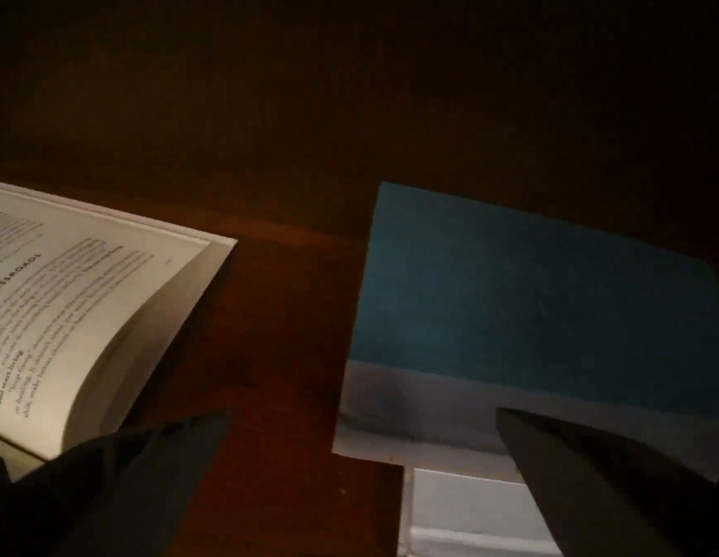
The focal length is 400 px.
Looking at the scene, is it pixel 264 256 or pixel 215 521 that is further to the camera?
pixel 264 256

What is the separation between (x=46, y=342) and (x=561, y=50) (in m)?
0.273

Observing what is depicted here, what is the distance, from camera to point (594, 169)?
223 mm

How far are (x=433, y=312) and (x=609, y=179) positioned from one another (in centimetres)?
14.1

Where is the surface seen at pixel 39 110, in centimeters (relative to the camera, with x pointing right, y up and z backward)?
(-21.8, 11.7, -24.3)

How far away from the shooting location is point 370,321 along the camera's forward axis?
18.2cm

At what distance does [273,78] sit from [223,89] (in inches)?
1.24

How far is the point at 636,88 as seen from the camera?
0.187 m

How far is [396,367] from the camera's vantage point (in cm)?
16.6

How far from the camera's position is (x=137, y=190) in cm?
28.1

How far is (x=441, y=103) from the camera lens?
0.213 m

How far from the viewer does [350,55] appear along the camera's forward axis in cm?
20.1

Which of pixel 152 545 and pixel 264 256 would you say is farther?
pixel 264 256

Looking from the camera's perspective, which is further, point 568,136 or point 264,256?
point 264,256

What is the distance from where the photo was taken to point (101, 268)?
7.84 inches

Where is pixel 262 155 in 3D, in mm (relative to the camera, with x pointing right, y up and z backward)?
(-61, 78, -252)

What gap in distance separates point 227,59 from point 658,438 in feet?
0.932
